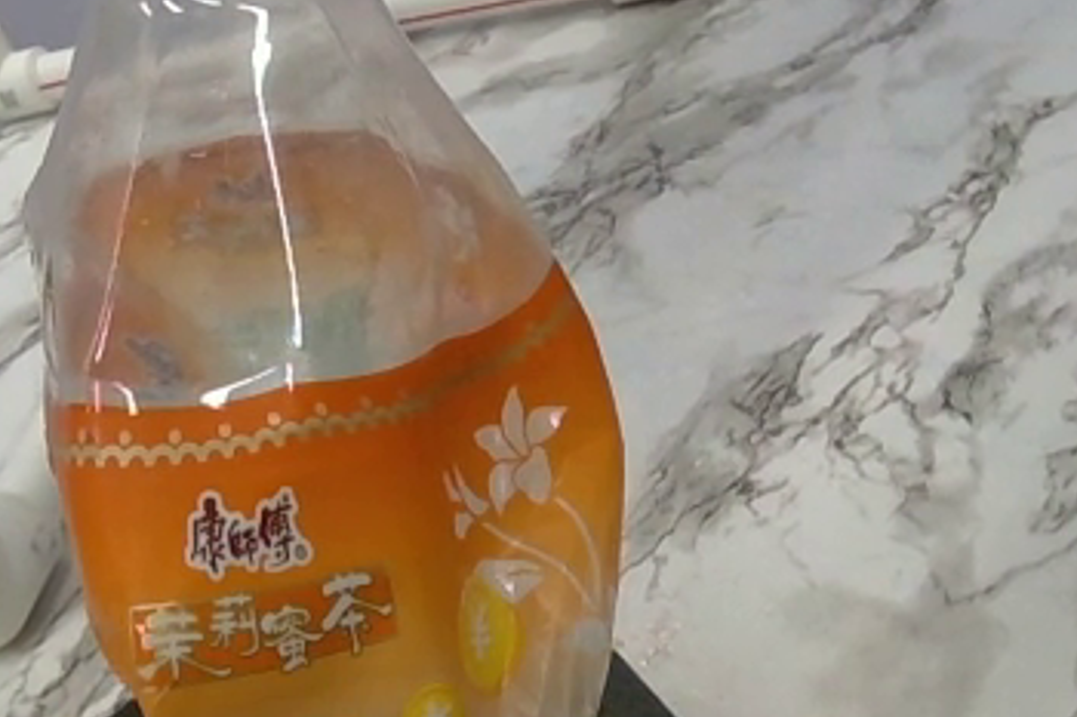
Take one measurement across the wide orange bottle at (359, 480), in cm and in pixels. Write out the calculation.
Actual span ≈ 5.4 cm
Edge pixels: (68, 511), (619, 453)
Span in the image = √((619 − 68)² + (511 − 453)²) = 554 px
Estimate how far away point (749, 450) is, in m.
0.355
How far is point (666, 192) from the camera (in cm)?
45.6
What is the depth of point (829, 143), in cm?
44.8
